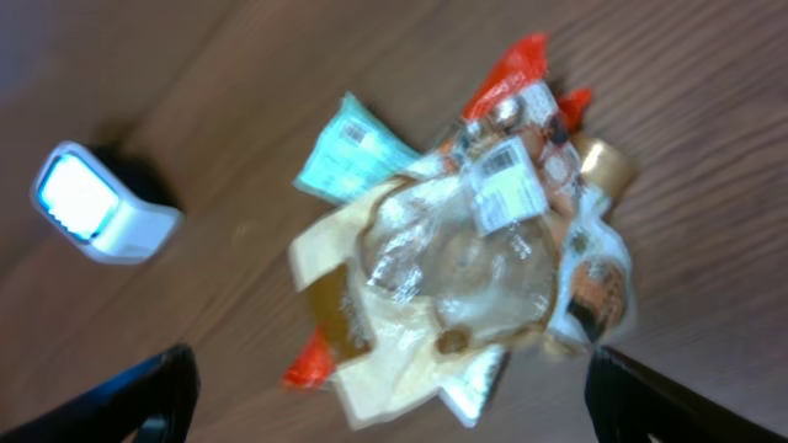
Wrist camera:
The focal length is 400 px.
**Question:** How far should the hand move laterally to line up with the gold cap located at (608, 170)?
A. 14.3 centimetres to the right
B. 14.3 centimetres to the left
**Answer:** A

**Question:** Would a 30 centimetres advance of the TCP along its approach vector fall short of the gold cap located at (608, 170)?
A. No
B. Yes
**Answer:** A

